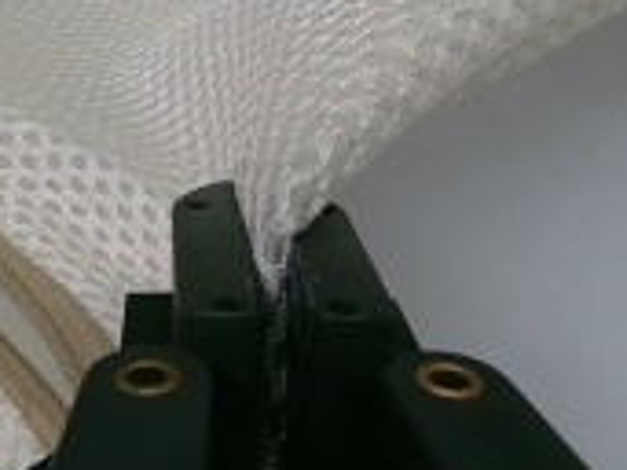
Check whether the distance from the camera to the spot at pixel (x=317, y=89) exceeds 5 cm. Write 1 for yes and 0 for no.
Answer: 1
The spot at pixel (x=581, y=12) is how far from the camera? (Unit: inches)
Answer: around 5.1 in
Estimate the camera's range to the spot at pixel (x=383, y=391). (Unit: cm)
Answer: around 7.4 cm
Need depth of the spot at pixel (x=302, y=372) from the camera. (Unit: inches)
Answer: around 3.2 in
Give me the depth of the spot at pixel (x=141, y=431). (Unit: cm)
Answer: around 6.3 cm
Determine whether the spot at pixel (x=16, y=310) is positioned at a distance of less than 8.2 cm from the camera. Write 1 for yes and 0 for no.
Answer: 0
